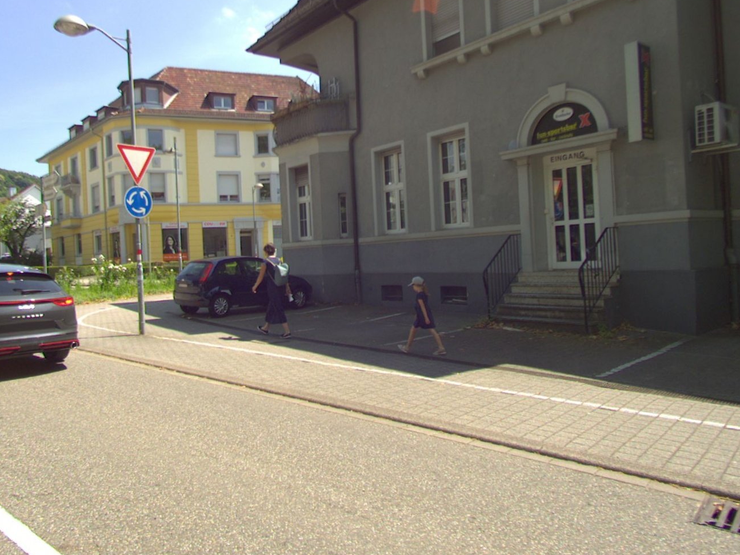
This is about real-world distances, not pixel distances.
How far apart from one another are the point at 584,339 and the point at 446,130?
590cm

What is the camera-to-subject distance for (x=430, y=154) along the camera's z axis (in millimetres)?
13924

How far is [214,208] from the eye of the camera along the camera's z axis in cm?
4070

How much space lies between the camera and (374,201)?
1545 cm

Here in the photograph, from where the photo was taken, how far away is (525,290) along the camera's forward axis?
1187 centimetres

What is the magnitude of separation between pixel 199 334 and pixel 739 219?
9961 millimetres

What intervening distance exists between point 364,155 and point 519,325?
266 inches

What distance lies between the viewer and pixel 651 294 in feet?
34.5

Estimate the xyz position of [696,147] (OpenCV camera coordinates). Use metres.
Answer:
(5.34, -2.11, 10.21)

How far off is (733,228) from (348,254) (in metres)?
8.58

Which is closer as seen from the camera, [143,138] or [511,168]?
[511,168]

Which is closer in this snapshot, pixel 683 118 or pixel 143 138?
pixel 683 118

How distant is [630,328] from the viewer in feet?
35.0

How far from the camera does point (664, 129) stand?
33.7 ft

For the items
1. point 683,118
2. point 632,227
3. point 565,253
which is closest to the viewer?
point 683,118

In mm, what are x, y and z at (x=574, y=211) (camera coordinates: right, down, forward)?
(4039, -1296, 12071)

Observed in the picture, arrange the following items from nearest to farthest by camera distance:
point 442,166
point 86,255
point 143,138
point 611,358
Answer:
point 611,358
point 442,166
point 143,138
point 86,255

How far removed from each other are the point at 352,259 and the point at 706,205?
8317mm

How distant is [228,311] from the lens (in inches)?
537

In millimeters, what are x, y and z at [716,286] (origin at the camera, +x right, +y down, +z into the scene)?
(5730, 122, 10457)

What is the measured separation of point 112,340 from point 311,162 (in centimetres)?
820

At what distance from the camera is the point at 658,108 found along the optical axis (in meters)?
10.3
